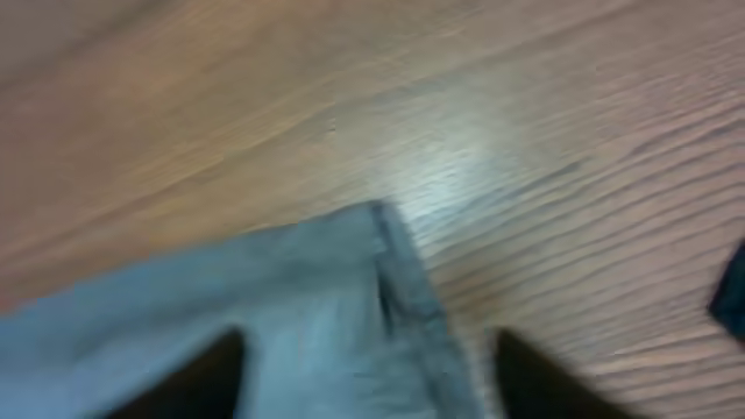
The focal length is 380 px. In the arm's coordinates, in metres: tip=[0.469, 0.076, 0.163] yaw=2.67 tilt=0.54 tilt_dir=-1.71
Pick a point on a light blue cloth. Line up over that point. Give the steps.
Light blue cloth: at (317, 284)
Spot straight below the gripper: (417, 279)
Offset right in the picture ≈ -0.076 m
Offset up in the picture ≈ -0.006 m
Picture right, in the arm's axes = (cos(yaw), sin(yaw)) = (cos(2.67), sin(2.67)) = (-0.891, 0.454)
Picture up, in the arm's axes = (-sin(yaw), cos(yaw)) = (-0.454, -0.891)
Move = offset right * picture right + offset up * picture up = -0.076 * (-0.891, 0.454) + (-0.006) * (-0.454, -0.891) = (0.070, -0.029) m
Goal = tip + move = (0.469, 0.076) + (0.070, -0.029) = (0.539, 0.047) m
Length of the move = sqrt(0.070^2 + (-0.029)^2) = 0.076 m
Already lined up (within 0.02 m)? 0.076 >= 0.02, so no
